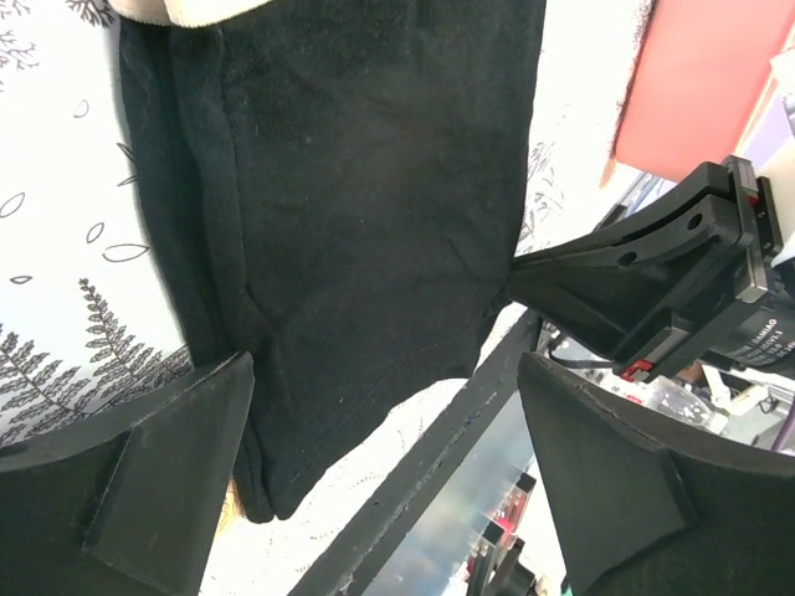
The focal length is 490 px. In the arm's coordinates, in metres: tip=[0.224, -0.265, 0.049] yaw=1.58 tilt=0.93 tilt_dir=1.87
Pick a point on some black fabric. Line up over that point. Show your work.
Black fabric: at (354, 129)
Spot straight below the gripper: (313, 322)
Error right in the image ≈ 0.024 m
Error up in the image ≈ 0.058 m
Image right, in the arm's axes = (cos(yaw), sin(yaw)) = (cos(1.58), sin(1.58)) = (-0.009, 1.000)
Image up, in the arm's axes = (-sin(yaw), cos(yaw)) = (-1.000, -0.009)
Move = error right × image right + error up × image up = 0.024 × (-0.009, 1.000) + 0.058 × (-1.000, -0.009) = (-0.058, 0.023) m
Goal = tip + move = (0.224, -0.265) + (-0.058, 0.023) = (0.166, -0.242) m
Length of the move = √((-0.058)² + 0.023²) = 0.062 m
Lined up before the move (within 0.02 m)? 0.062 ≥ 0.02, so no
